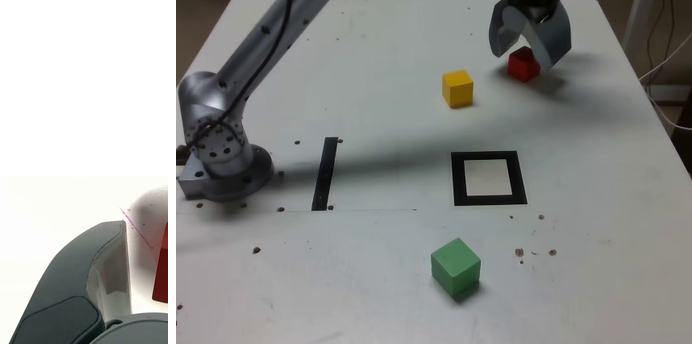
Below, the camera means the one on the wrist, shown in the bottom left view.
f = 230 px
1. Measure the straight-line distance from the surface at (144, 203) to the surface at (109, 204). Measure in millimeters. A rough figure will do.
27
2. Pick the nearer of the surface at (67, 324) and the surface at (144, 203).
surface at (67, 324)
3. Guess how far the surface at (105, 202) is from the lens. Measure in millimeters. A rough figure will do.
167
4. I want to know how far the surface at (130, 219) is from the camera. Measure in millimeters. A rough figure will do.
166
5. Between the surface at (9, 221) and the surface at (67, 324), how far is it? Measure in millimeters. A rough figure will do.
167
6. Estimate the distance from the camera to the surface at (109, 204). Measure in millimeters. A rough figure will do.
167
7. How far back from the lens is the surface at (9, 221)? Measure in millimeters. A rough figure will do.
216
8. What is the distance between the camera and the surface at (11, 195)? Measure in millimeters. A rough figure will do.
200
